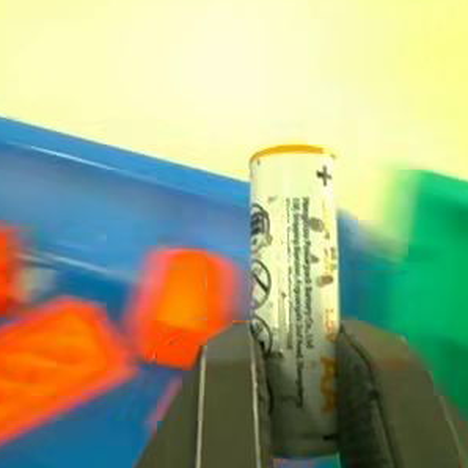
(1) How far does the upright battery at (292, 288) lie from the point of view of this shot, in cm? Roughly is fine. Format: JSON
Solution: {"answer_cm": 9}
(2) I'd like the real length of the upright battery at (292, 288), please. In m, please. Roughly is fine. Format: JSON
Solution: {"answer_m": 0.05}
